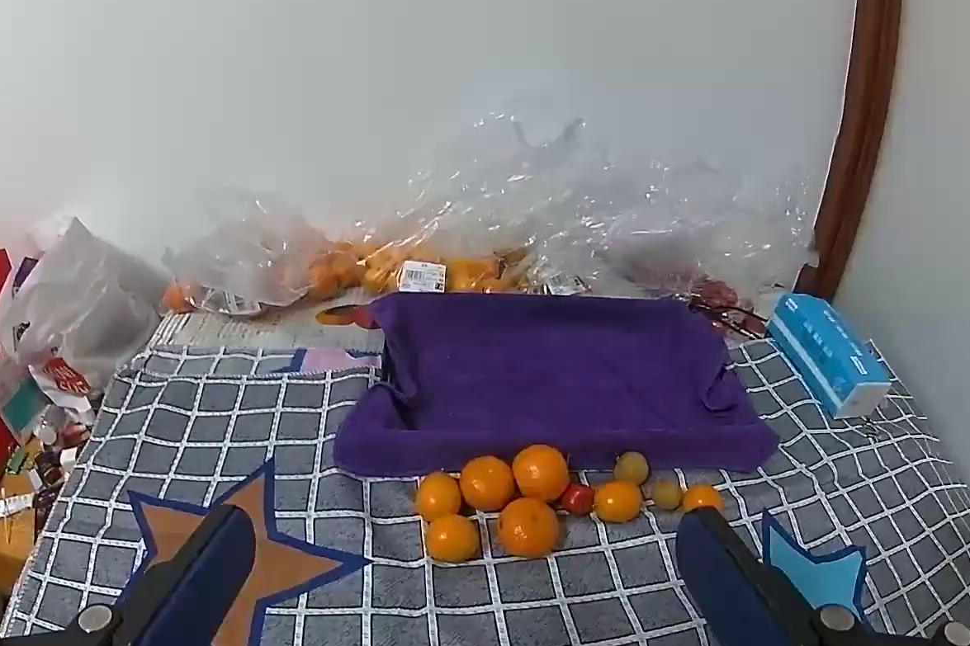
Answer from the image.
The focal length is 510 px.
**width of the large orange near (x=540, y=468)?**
0.038m

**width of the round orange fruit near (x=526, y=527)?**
0.041m

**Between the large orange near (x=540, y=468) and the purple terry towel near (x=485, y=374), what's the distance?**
0.145m

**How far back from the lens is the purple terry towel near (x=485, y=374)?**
0.476m

